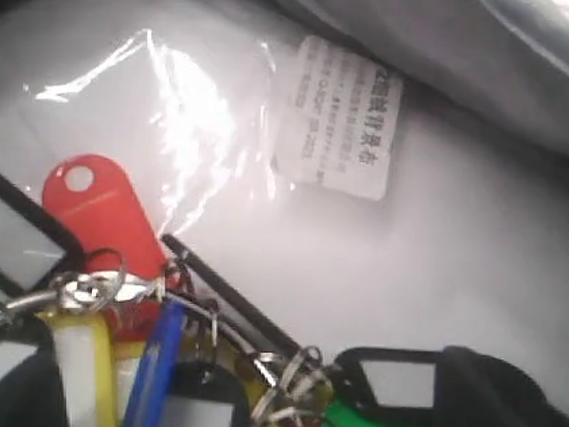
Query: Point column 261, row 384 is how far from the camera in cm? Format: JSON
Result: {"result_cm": 14.6}
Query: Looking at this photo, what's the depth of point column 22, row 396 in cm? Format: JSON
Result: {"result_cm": 9.8}
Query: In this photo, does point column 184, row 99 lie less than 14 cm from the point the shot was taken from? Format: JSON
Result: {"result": false}
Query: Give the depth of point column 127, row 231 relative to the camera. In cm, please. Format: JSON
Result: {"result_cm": 16.5}
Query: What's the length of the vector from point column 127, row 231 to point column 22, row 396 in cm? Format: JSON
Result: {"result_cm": 7.1}
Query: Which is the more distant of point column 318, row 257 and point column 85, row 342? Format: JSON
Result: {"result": "point column 318, row 257"}
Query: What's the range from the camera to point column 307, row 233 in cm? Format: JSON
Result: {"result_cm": 18.4}
